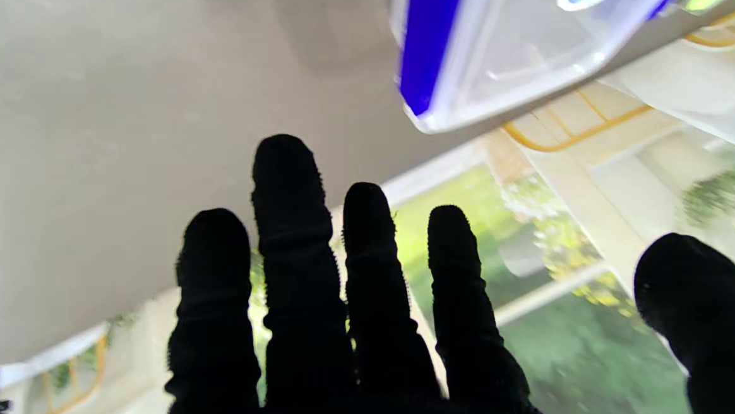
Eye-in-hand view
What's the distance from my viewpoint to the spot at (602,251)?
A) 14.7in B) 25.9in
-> A)
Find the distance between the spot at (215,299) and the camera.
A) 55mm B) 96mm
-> B)
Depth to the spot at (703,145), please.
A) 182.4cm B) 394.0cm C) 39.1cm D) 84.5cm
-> C)
